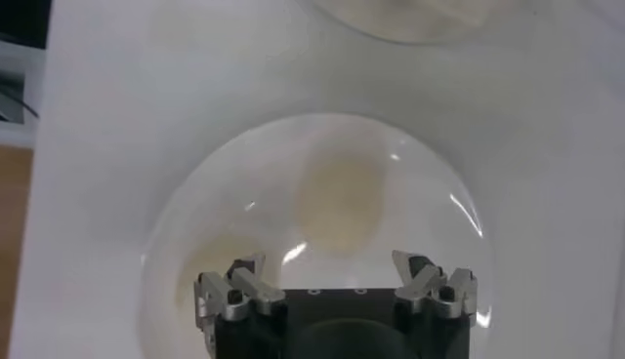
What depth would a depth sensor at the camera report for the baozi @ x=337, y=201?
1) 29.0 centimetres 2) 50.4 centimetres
1)
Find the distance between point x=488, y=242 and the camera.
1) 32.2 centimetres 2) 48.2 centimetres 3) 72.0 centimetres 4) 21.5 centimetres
1)
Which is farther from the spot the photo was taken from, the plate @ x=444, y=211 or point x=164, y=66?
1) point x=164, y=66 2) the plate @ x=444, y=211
2)
